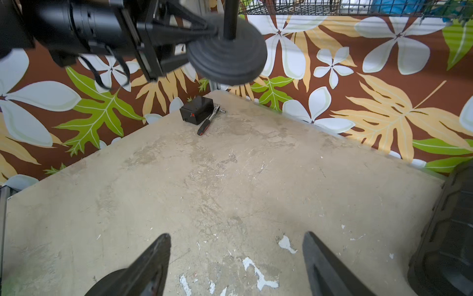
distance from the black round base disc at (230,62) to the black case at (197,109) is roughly 0.375 m
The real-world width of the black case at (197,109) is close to 0.075 m.
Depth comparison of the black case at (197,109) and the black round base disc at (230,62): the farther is the black case.
